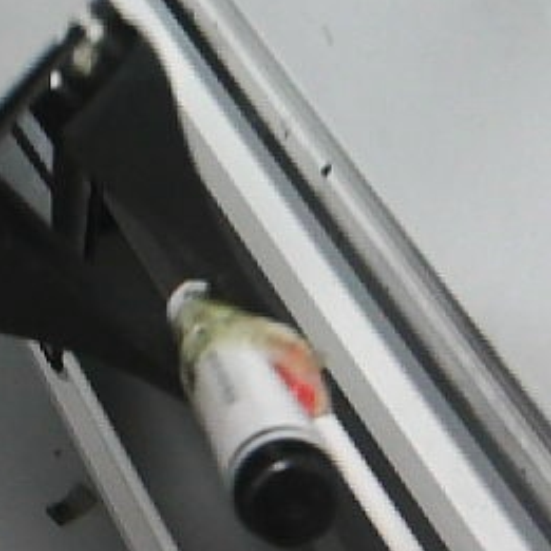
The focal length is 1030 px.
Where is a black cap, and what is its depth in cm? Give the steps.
Position in the image: (283, 492)
Edges: (278, 543), (291, 440)
Span in pixels = √((291 - 278)² + (543 - 440)²) = 104 px
Real span ≈ 1.4 cm
Distance = focal length × real span / span in pixels = 1030 × 1.4 / 104 = 13.9 cm
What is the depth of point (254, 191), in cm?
37.1
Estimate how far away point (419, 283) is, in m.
0.298
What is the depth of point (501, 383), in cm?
28.1
